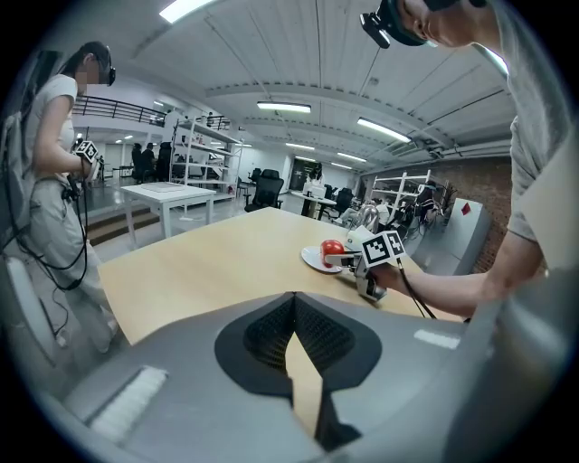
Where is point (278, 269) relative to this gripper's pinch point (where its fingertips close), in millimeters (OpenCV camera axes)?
(-45, 61, 256)

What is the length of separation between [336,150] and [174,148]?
17.373 ft

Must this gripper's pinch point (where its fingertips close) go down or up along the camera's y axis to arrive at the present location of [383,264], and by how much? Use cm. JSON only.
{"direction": "down", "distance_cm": 3.3}

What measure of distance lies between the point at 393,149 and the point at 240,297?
4.998m

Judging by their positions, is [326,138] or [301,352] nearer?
[301,352]

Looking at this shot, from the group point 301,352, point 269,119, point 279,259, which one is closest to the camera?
point 301,352

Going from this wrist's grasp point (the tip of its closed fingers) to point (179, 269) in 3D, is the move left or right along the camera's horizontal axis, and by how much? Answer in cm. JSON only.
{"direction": "left", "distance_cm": 27.3}

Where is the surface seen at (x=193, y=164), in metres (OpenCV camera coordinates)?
(-1.989, -1.310, 2.258)

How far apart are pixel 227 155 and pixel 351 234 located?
4026 mm

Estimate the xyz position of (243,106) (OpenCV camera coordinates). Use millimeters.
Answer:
(-1336, -3438, 2939)

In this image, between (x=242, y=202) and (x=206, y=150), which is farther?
(x=242, y=202)

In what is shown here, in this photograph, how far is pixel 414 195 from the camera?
2.450m

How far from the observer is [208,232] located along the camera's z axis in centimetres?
45.9

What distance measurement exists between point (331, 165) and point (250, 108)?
3.438 metres

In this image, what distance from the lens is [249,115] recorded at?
354.3 centimetres

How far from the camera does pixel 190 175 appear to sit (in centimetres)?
288.3

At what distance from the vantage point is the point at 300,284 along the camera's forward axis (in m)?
0.332

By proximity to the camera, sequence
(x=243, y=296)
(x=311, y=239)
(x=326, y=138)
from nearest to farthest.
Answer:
(x=243, y=296) → (x=311, y=239) → (x=326, y=138)

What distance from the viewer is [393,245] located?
0.843 feet

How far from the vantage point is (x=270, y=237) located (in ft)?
1.796

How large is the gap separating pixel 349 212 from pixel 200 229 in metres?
3.471

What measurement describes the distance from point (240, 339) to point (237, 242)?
0.414 meters

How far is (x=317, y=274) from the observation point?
1.258ft

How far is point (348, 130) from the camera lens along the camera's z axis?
339.2 cm

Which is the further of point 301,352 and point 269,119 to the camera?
point 269,119

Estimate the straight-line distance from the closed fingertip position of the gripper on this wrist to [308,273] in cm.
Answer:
28.3

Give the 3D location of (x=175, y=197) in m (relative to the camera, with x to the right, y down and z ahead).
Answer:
(-0.812, -0.219, 0.778)
